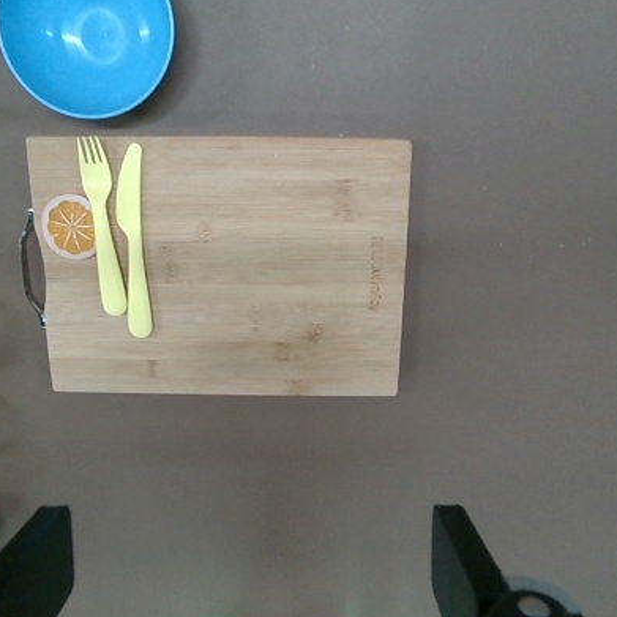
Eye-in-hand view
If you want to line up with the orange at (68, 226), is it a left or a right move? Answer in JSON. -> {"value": "left"}
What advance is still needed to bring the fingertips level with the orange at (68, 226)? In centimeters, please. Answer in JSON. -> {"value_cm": 37.6}
